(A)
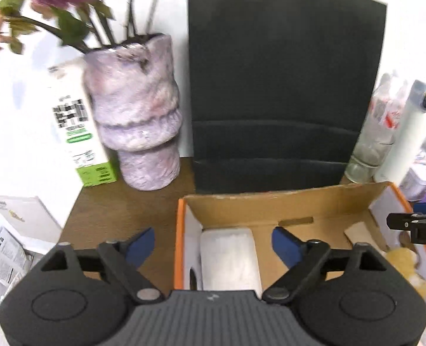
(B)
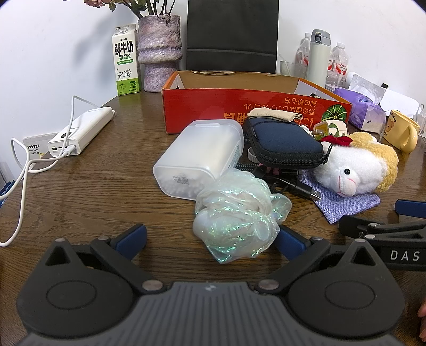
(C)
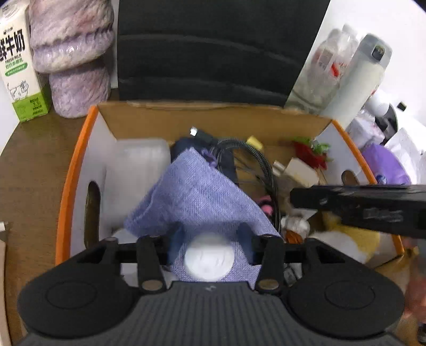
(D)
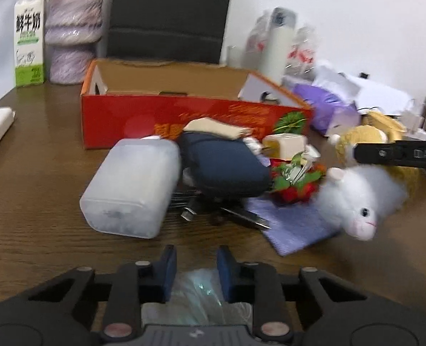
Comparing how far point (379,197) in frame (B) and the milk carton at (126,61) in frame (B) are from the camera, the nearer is point (379,197) in frame (B).
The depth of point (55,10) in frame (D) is 0.410 m.
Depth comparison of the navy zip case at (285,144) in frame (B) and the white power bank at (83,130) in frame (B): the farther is the white power bank.
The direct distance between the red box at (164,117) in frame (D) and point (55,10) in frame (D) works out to 0.393 m.
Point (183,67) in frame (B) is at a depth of 0.553 m.
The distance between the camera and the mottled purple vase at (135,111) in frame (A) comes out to 0.257 m.
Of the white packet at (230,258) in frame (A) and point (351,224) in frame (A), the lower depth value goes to the white packet at (230,258) in frame (A).
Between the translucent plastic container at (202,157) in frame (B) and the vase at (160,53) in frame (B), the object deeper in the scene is the vase.
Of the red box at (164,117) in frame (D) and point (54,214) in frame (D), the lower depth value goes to point (54,214) in frame (D).
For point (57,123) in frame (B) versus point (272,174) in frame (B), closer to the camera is point (272,174) in frame (B).
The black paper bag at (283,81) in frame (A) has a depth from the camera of 0.245 m.
